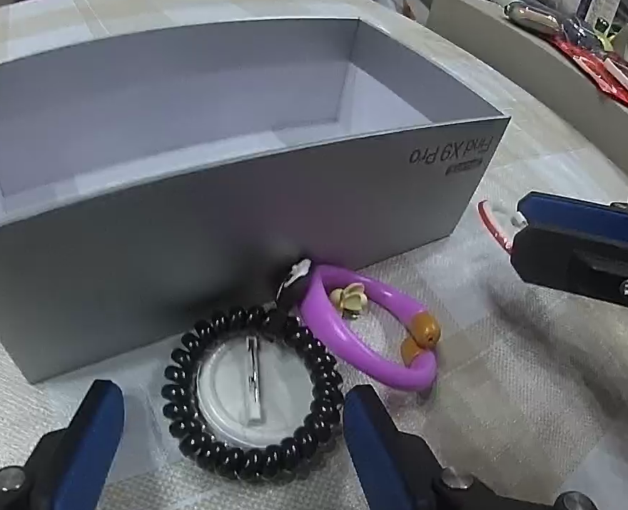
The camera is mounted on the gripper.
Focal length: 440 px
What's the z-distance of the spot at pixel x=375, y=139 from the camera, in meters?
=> 0.118 m.
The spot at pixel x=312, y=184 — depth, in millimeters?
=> 117 mm.
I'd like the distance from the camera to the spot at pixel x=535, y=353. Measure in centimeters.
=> 16.2 cm.
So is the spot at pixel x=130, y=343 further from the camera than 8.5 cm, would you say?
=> Yes.
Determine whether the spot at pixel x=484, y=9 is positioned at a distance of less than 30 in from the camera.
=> Yes.
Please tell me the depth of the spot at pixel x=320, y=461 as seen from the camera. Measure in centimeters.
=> 11.6 cm.
